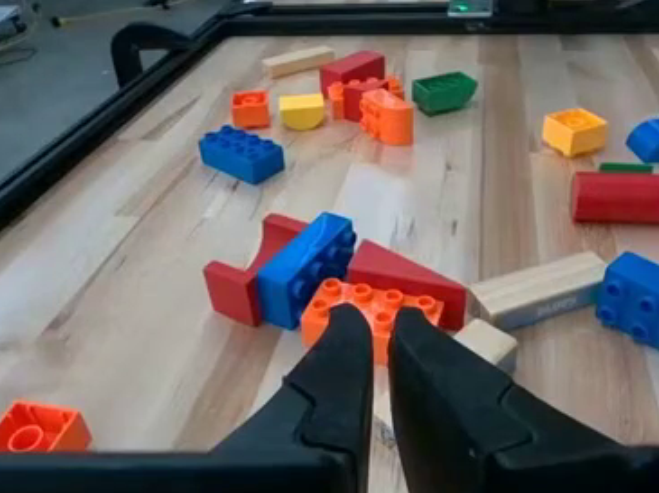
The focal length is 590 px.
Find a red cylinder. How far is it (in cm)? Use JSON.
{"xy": [614, 195], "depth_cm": 34.8}
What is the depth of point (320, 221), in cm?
33.0
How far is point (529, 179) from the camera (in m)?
0.404
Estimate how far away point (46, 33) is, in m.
3.775
